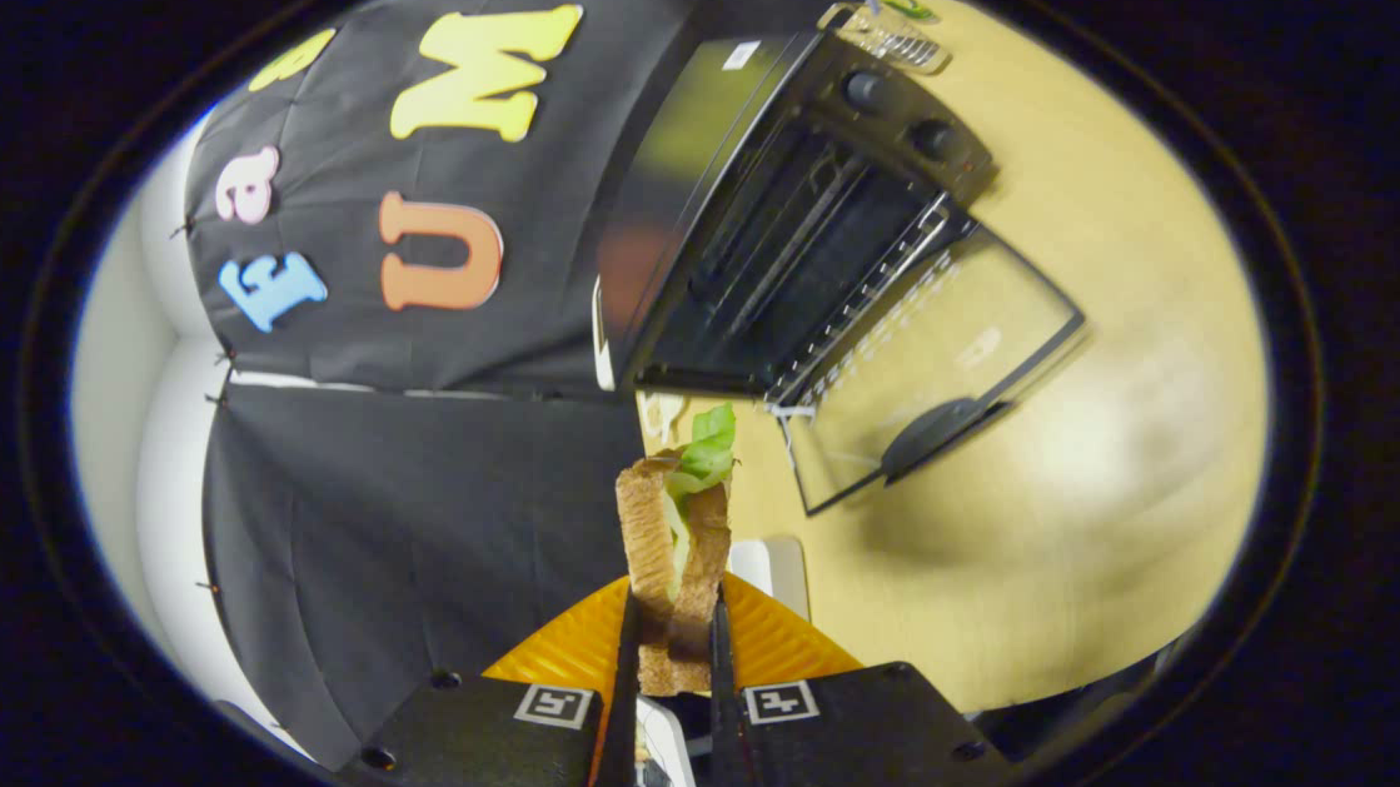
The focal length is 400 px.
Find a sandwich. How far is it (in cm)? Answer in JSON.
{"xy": [693, 547], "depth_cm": 12.4}
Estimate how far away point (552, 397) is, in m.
0.948
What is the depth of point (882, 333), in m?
0.318
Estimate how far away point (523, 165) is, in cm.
50.2
